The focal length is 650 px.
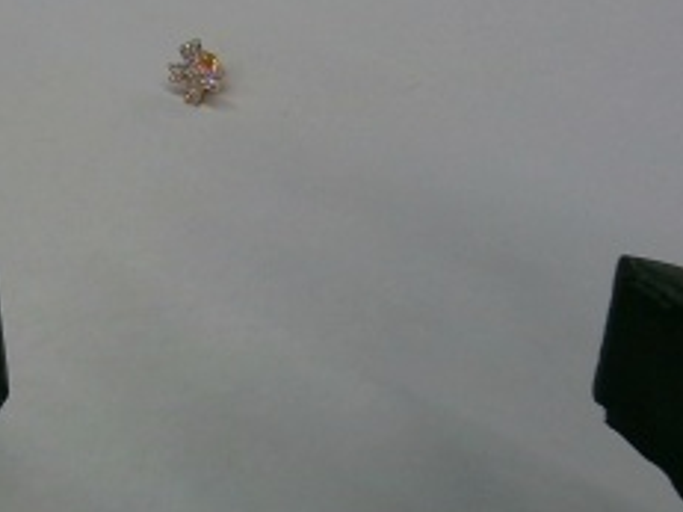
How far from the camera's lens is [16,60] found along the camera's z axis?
18.2 cm

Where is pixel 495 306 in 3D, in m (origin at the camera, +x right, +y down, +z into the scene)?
(0.033, 0.011, 0.149)

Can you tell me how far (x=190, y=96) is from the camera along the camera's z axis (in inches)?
6.97

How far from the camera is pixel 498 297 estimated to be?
15.1 centimetres

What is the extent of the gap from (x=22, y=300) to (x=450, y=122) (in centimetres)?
12.1

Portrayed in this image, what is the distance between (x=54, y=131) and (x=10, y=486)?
95 millimetres

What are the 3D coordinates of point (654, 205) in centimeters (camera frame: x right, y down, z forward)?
(7.6, -1.3, 17.2)

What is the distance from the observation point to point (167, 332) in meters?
0.136

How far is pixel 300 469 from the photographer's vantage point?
123mm

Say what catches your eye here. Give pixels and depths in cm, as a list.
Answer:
- jewel (196, 69): 17.4 cm

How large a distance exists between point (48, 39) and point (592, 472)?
0.185 m

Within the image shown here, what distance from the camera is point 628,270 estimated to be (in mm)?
91

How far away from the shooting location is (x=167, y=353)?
5.22 inches

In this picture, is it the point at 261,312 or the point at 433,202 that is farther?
the point at 433,202

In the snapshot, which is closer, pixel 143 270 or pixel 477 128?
pixel 143 270

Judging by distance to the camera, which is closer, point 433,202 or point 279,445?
point 279,445

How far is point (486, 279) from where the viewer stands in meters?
0.153

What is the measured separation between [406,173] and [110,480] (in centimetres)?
10.2
